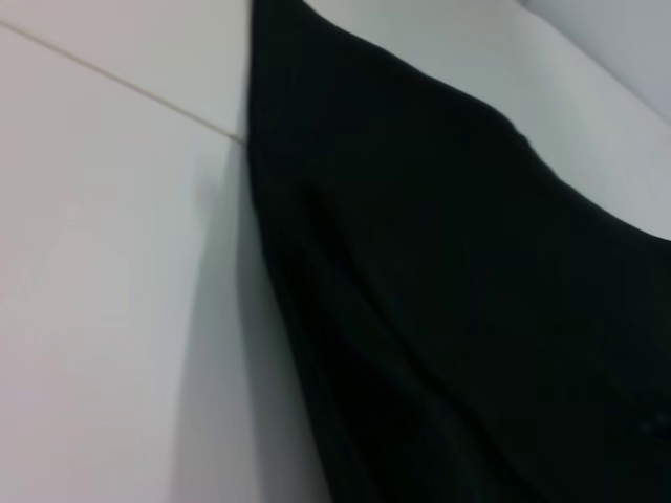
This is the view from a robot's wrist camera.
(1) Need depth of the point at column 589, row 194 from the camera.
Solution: 59.8cm
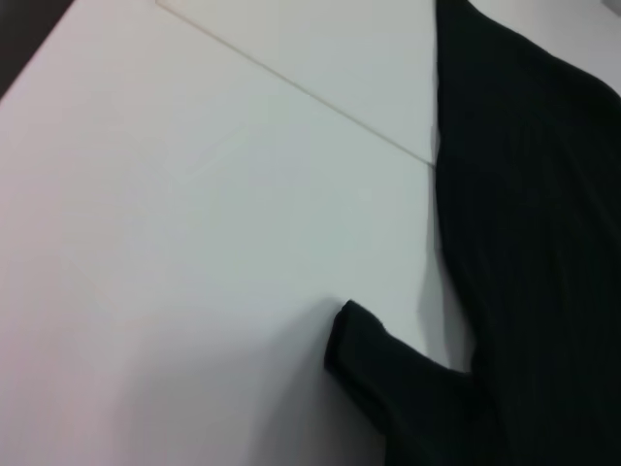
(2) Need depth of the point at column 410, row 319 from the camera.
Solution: 31.2cm
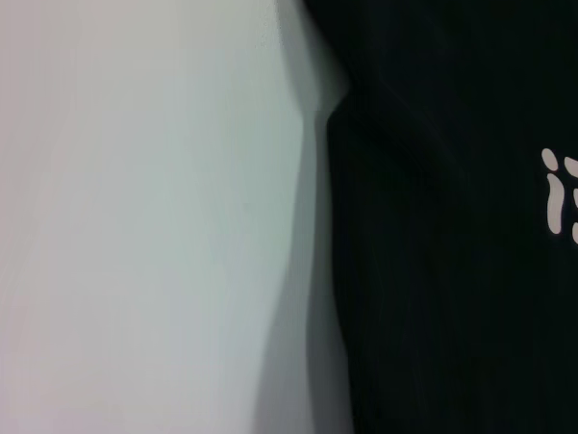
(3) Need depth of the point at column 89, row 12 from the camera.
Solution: 19.1cm
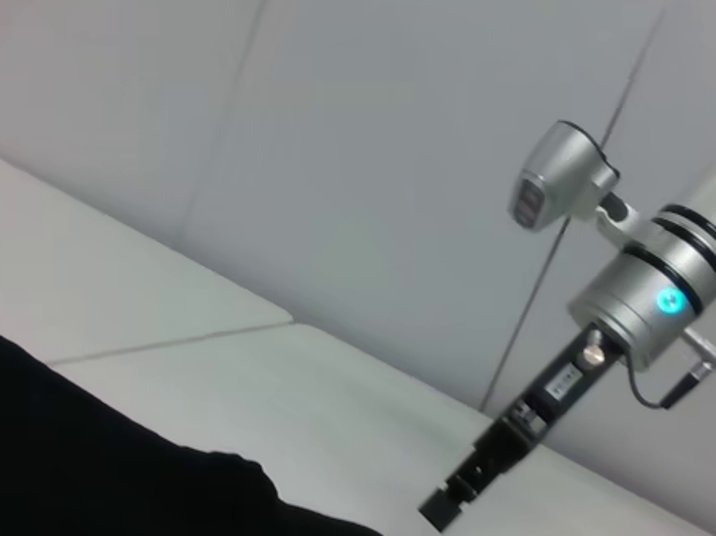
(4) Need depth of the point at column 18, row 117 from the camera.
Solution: 107.7cm
